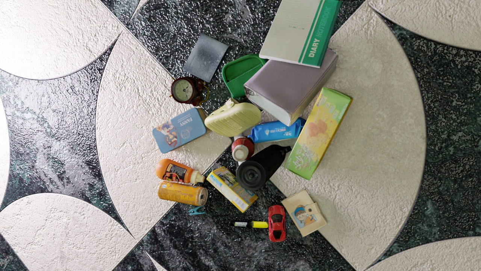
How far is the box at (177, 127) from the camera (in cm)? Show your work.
Endpoints: (155, 141), (208, 115)
Real size ≈ 17.3 cm
Size in the image = √((208 - 155)² + (141 - 115)²) = 59 px
Focal length ≈ 340 px
Distance = focal length · real size / size in the image = 340 · 17.3 / 59 = 99.7 cm
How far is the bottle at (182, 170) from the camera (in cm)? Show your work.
Endpoints: (155, 168), (204, 177)
Real size ≈ 15.1 cm
Size in the image = √((204 - 155)² + (177 - 168)²) = 50 px
Distance = focal length · real size / size in the image = 340 · 15.1 / 50 = 102.7 cm
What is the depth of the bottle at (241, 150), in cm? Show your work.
Endpoints: (243, 136), (243, 161)
Real size ≈ 6.3 cm
Size in the image = 161 - 136 = 25 px
Distance = focal length · real size / size in the image = 340 · 6.3 / 25 = 85.7 cm
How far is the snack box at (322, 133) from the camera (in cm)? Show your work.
Endpoints: (338, 91), (297, 174)
Real size ≈ 22.7 cm
Size in the image = √((338 - 297)² + (174 - 91)²) = 93 px
Distance = focal length · real size / size in the image = 340 · 22.7 / 93 = 83.0 cm
